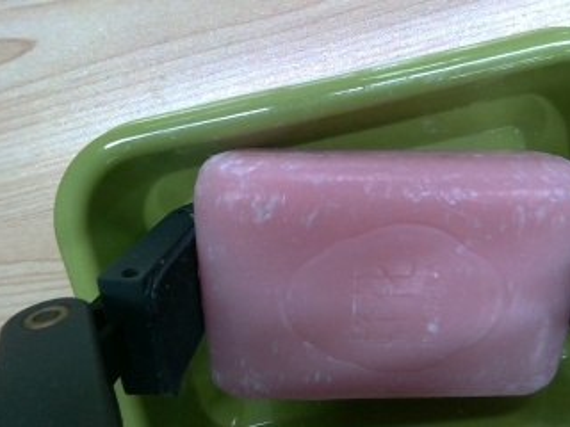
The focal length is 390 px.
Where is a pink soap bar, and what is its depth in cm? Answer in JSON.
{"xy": [392, 258], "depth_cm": 7.0}
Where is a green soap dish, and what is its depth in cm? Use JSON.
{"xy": [553, 91], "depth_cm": 9.0}
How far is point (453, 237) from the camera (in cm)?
6.9
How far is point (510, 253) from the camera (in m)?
0.070
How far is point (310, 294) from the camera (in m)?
0.073
